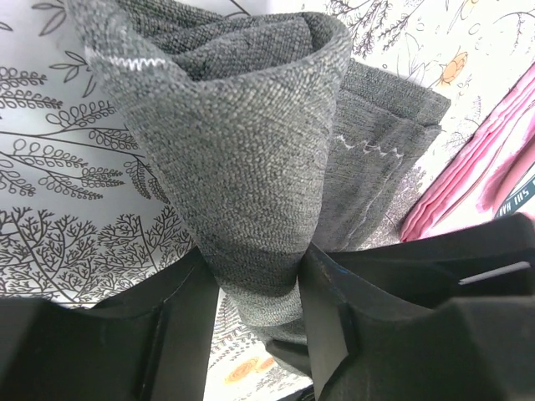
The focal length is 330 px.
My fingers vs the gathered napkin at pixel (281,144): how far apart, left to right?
Something like 0.7 centimetres to the right.
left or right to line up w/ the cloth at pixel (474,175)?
Right.
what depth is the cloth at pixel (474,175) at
It's roughly 28.2 centimetres from the lens.
